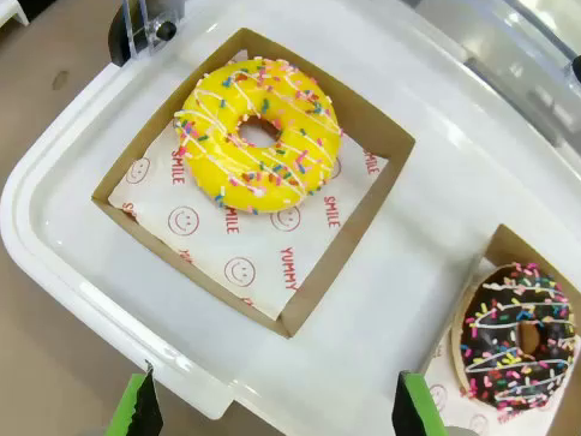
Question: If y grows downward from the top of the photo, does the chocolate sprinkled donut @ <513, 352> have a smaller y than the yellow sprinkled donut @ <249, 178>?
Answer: no

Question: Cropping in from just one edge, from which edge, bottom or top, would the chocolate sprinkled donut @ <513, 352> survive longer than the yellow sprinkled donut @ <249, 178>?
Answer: top

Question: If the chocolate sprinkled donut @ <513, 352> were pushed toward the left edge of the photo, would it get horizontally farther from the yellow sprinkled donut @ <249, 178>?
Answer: no

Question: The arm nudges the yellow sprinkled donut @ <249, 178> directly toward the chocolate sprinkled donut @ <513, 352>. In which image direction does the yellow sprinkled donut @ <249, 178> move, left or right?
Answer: right

